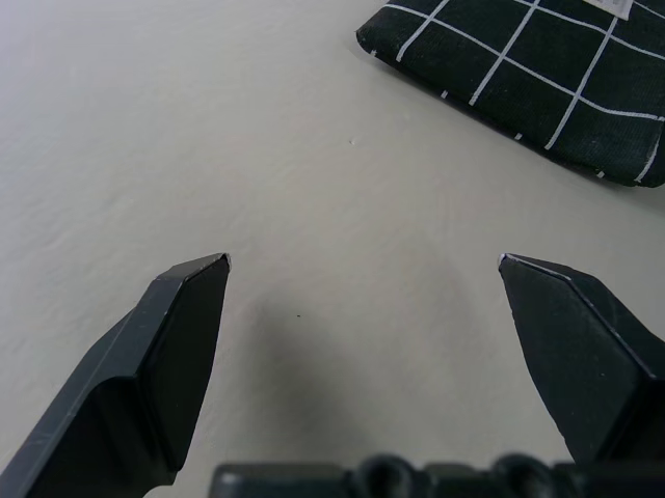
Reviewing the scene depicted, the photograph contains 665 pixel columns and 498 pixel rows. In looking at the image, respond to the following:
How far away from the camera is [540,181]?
16.1cm

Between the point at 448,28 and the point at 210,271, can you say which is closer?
the point at 210,271

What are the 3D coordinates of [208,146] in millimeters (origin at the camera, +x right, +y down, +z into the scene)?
(-43, -36, 144)

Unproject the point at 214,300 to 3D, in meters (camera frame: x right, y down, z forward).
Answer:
(-0.026, 0.011, 0.090)

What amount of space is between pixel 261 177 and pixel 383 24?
0.298 feet

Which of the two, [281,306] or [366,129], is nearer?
[281,306]

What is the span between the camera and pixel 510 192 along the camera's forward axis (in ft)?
0.512

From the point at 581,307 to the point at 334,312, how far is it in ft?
0.226

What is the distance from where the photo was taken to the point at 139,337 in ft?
0.209

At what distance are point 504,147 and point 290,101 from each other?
0.289ft

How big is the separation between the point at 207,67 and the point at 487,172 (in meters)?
0.117

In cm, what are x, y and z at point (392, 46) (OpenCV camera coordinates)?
(2.5, -8.5, 16.9)

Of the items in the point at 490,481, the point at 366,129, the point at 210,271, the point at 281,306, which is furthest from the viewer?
the point at 366,129

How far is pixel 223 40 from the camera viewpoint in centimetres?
16.8

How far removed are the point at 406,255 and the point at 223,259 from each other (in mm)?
63

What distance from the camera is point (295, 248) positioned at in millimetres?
132

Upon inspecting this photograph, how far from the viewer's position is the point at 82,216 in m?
0.124

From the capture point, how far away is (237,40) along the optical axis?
0.558 feet

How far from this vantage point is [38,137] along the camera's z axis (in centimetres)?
13.4

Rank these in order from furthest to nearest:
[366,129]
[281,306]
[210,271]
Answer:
[366,129]
[281,306]
[210,271]

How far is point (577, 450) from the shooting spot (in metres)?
0.071

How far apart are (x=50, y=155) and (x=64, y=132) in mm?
10

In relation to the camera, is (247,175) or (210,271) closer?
(210,271)
